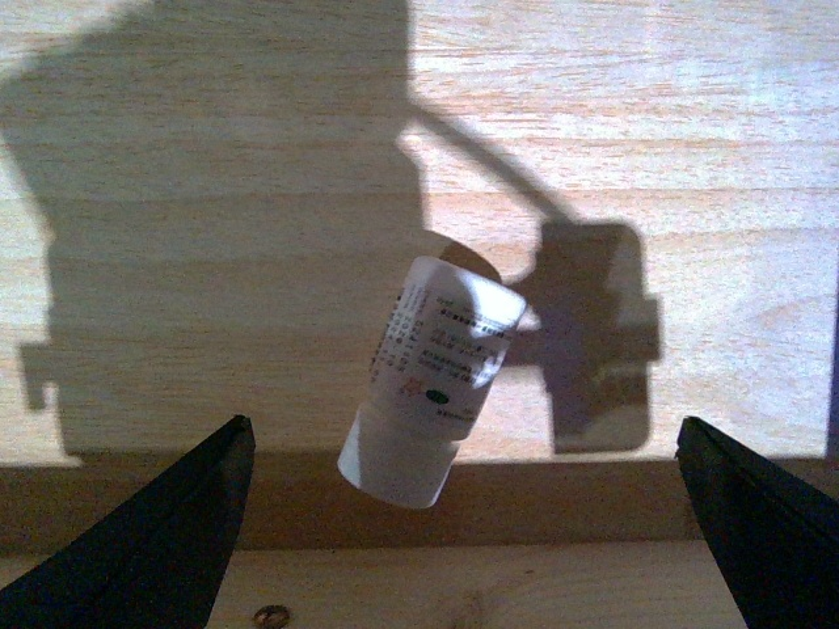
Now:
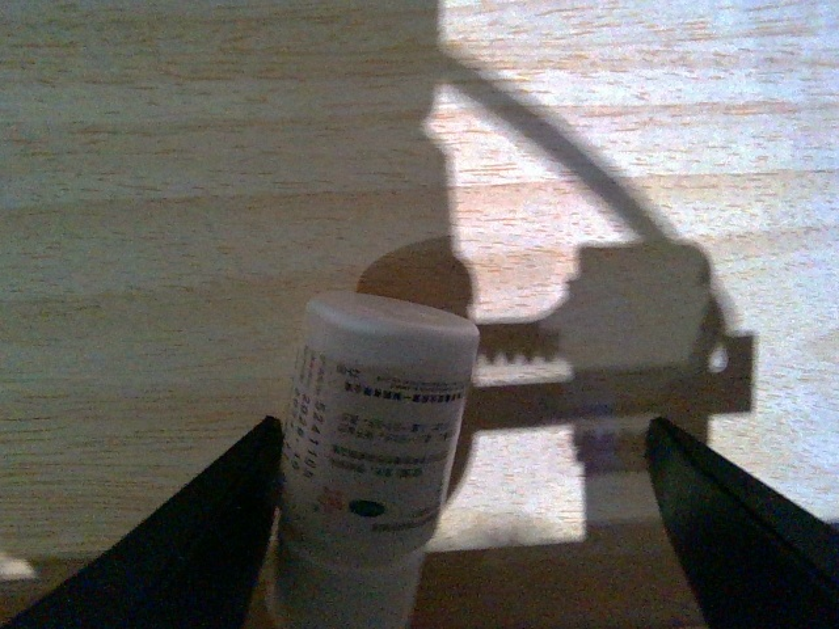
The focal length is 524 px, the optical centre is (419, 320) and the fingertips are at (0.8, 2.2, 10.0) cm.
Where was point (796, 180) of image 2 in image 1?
[739, 195]
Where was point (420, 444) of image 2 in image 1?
[479, 361]
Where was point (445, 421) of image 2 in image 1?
[497, 349]
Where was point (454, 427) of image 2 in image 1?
[500, 357]
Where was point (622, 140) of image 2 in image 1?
[611, 163]
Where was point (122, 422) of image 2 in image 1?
[247, 353]
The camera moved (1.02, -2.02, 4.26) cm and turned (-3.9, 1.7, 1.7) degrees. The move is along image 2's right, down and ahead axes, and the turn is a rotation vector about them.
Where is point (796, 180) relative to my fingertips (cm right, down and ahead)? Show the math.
In image 1: (739, 195)
Lens distortion: small
Without the rotation = (739, 195) rotated by (3.9, -1.7, -1.7) degrees = (720, 150)
Parallax in x = 720 − 796 = -76 px
Pixels from centre = 720 − 419 = 301 px
Depth = (focal length × move right − pixels from centre × move ahead) ÷ parallax = (524 × 1.02 − 301 × 4.26) ÷ (-76) = (534.48 − 1282.26) ÷ (-76) = -747.78 ÷ (-76) = 9.8 cm
Right of the camera ≈ 7.2 cm
Down from the camera ≈ -2.7 cm
From the fingertips = (right, down, depth) − fingertips = (7.2, -2.7, 9.8) − (0.8, 2.2, 10.0) = (6.4, -4.9, -0.2) cm
Between the fingers? no
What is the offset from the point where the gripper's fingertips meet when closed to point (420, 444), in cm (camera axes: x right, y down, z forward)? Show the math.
In image 1: (479, 361)
Lens distortion: small
Without the rotation = (479, 361) rotated by (3.9, -1.7, -1.7) degrees = (464, 324)
Parallax in y = 324 − 444 = -120 px
Pixels from centre = 324 − 320 = 4 px
Depth = (focal length × move down − pixels from centre × move ahead) ÷ parallax = (524 × (-2.02) − 4 × 4.26) ÷ (-120) = (-1058.48 − 17.04) ÷ (-120) = -1075.52 ÷ (-120) = 9.0 cm
Right of the camera = (x − centre x) × depth ÷ focal length = (420 − 419) × 9.0 ÷ 524 = 0.0 cm
Down from the camera = (y − centre y) × depth ÷ focal length = (444 − 320) × 9.0 ÷ 524 = 2.1 cm
From the fingertips = (right, down, depth) − fingertips = (0.0, 2.1, 9.0) − (0.8, 2.2, 10.0) = (-0.8, -0.1, -1.0) cm
Between the fingers? yes
